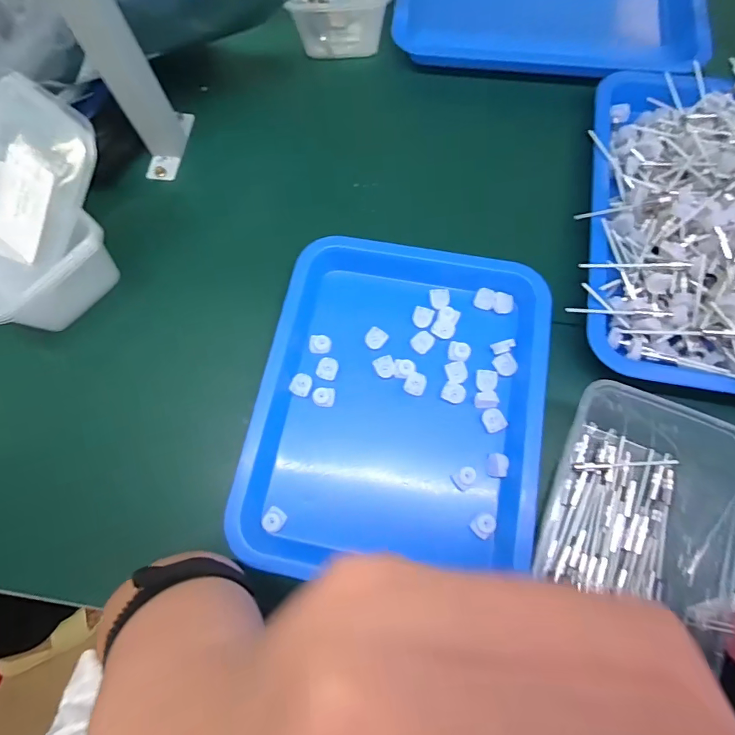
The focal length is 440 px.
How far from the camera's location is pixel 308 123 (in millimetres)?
497

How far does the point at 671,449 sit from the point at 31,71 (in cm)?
63.0

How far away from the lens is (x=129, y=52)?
0.391 metres

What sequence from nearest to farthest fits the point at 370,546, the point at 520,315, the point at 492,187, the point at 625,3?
the point at 370,546, the point at 520,315, the point at 492,187, the point at 625,3

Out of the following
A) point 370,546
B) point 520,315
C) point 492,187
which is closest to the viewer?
point 370,546

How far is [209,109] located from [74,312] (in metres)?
0.274

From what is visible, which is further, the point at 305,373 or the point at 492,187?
the point at 492,187

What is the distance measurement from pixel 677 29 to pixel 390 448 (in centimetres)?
55.3

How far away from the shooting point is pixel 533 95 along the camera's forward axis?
477 millimetres

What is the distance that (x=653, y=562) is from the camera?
0.323m

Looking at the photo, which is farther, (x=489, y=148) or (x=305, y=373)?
(x=489, y=148)

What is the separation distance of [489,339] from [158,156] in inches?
15.59

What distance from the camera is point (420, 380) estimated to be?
1.233 feet

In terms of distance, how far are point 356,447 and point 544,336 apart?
182 millimetres

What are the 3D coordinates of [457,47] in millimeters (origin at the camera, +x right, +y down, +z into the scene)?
(101, -361, 497)

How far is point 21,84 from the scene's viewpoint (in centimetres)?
34.9

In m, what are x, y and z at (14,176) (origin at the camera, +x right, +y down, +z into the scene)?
(-0.299, -0.162, 0.373)

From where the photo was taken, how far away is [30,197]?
369 mm

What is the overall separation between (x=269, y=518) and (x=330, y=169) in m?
0.368

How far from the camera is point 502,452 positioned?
1.168ft

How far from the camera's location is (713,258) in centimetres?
34.3

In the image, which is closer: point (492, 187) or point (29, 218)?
point (29, 218)

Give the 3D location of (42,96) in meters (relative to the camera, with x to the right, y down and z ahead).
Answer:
(-0.258, -0.215, 0.350)
